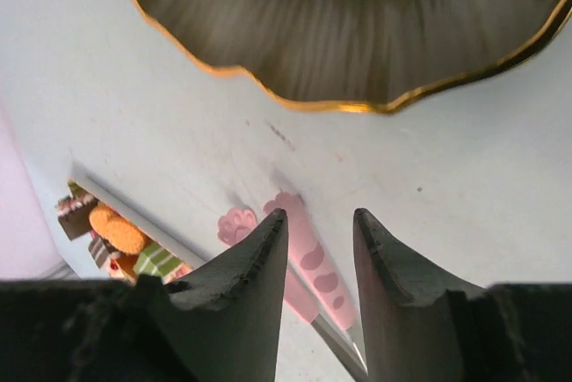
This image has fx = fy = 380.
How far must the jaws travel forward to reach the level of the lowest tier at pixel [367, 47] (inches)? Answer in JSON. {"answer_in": 2.3}
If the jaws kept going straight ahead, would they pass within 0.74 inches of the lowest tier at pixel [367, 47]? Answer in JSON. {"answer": false}
